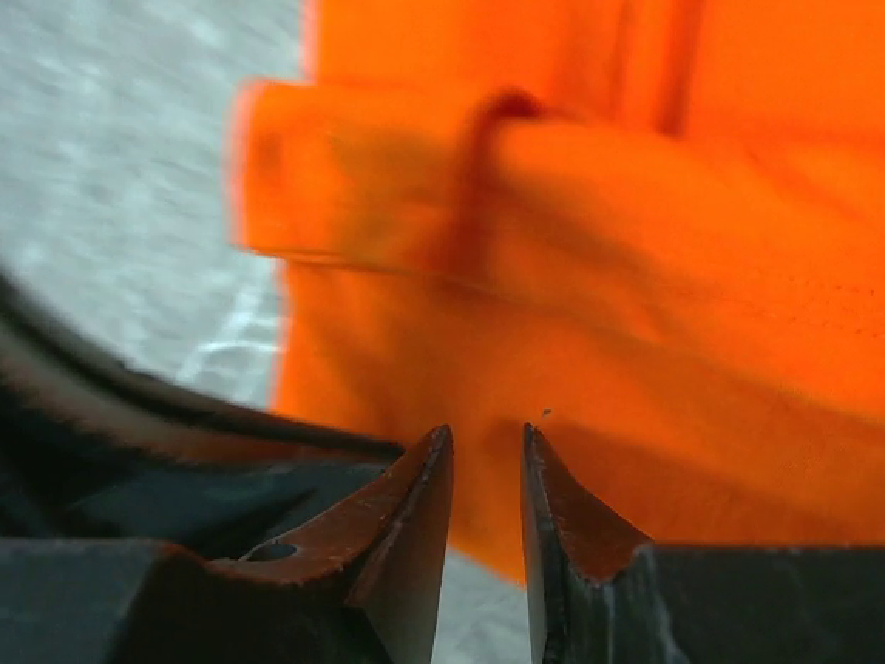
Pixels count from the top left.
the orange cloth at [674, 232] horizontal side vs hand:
Right.
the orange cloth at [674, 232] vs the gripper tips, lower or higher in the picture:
Higher.
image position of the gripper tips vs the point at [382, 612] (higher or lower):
Higher.
